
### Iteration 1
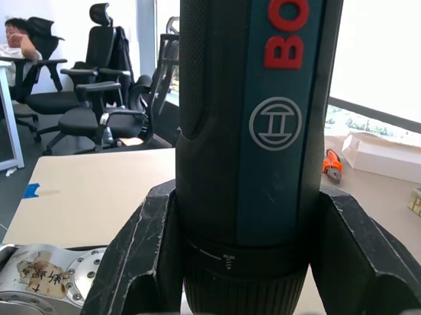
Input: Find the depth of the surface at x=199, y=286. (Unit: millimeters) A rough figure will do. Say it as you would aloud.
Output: Eighty-two millimetres.
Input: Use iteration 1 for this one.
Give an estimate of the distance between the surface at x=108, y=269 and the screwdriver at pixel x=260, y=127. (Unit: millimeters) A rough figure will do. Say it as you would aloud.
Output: Forty-two millimetres.

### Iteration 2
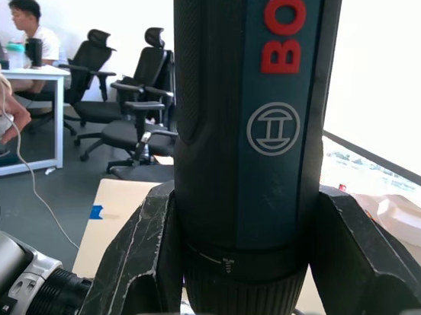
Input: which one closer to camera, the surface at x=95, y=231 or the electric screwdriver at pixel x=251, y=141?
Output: The electric screwdriver at pixel x=251, y=141.
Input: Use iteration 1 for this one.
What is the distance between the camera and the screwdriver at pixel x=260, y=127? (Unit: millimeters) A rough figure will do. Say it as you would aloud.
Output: Sixty-two millimetres.
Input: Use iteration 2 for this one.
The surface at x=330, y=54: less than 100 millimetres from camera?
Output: Yes.
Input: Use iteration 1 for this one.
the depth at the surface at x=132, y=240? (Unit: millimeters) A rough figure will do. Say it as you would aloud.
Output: Sixty-five millimetres.
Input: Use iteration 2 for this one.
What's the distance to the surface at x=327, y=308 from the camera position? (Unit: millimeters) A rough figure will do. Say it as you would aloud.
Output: Seventy-seven millimetres.
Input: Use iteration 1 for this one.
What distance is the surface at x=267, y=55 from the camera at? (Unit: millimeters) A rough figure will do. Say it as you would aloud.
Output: Fifty-nine millimetres.
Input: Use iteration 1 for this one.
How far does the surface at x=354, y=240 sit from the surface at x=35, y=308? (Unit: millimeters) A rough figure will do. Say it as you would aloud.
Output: Two hundred thirty-five millimetres.
